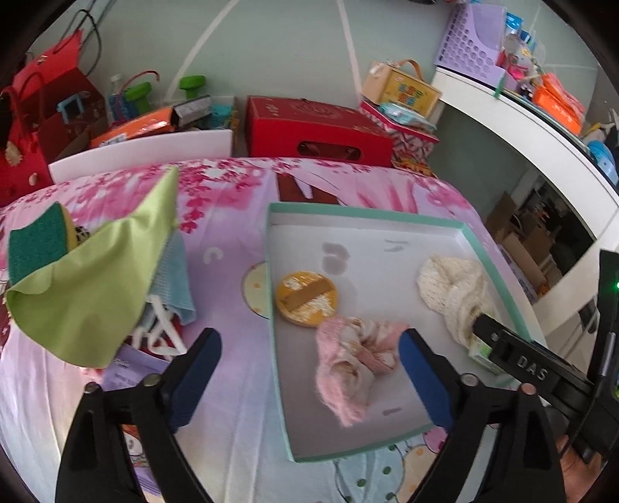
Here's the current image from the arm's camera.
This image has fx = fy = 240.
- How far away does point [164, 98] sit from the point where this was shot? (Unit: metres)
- 0.450 metres.
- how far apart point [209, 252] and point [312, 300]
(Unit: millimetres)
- 115 millimetres.
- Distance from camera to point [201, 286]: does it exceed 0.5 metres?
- No.
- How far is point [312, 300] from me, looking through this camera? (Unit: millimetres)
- 192 millimetres.
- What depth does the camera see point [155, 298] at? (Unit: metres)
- 0.133 metres.
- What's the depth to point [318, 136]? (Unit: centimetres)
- 44.0 centimetres.
